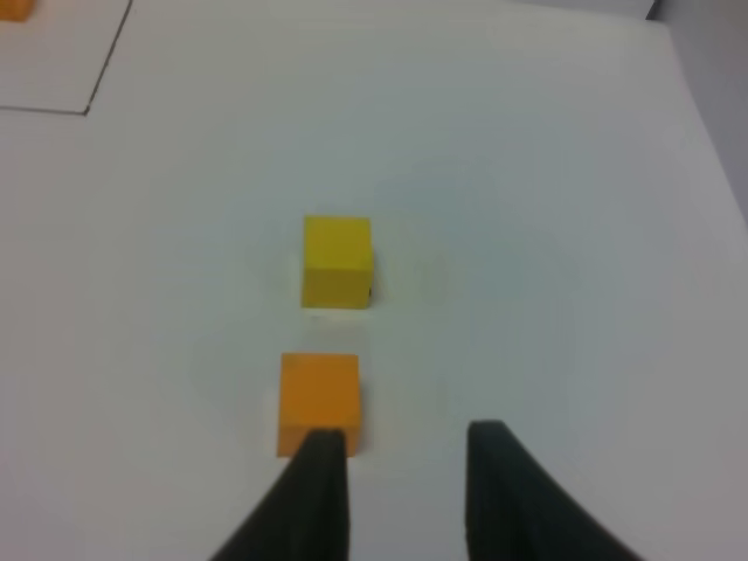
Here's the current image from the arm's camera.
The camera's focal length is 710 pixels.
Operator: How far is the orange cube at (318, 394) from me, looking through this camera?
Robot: 35.5 centimetres
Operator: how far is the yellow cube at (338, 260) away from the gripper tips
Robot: 29.0 centimetres
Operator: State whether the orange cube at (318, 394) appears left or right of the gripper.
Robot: Left
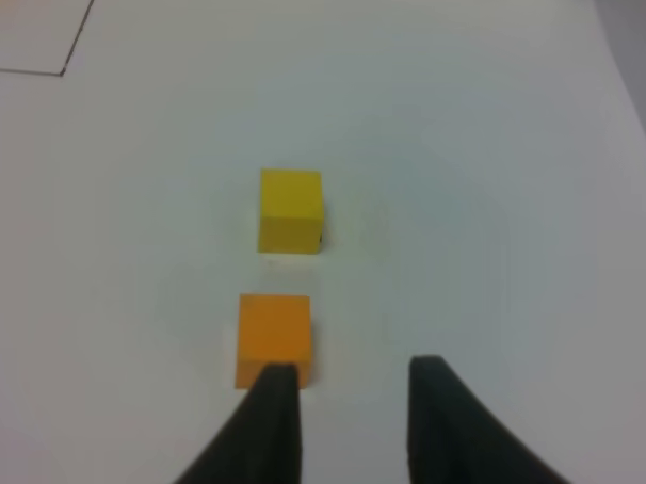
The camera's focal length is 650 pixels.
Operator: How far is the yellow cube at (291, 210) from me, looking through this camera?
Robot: 40.5 centimetres
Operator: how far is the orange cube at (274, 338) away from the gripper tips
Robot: 23.6 centimetres
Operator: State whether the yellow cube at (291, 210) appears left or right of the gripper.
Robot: Left
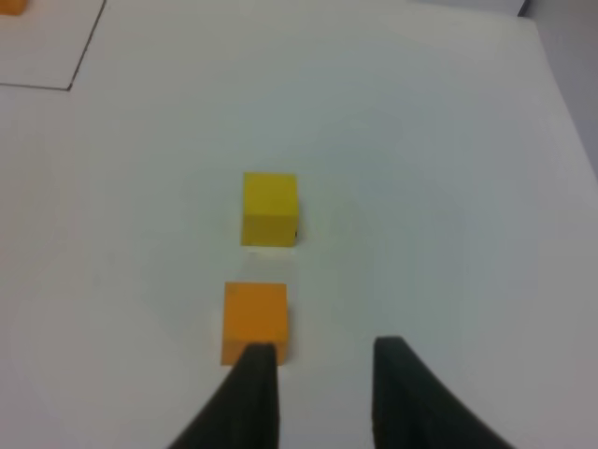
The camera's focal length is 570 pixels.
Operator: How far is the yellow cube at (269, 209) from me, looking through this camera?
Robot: 40.4 centimetres
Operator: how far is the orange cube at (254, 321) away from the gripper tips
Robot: 23.6 centimetres
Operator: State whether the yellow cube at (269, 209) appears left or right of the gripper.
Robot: Left
